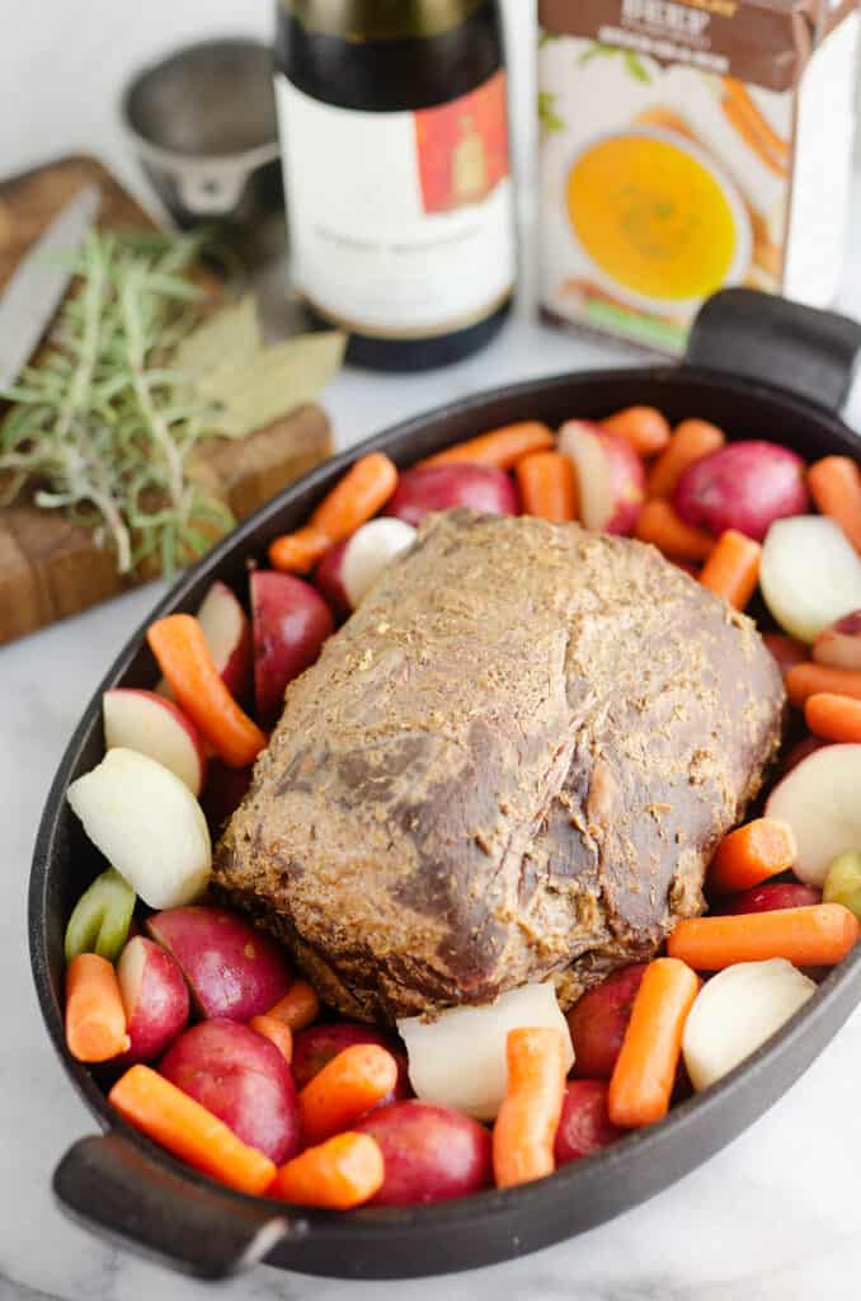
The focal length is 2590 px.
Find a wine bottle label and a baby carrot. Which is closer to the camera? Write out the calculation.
Wine bottle label: pixel (400, 212), depth ≈ 99.3 cm
Baby carrot: pixel (652, 1044), depth ≈ 74.7 cm
Comparison: 74.7 < 99.3
Closer: baby carrot
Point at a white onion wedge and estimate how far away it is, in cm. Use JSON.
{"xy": [475, 1047], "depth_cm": 76.0}
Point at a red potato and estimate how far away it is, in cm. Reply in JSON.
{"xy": [283, 635], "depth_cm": 86.6}
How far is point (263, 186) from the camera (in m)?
1.08
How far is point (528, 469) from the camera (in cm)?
92.1
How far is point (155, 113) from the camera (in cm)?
112.0
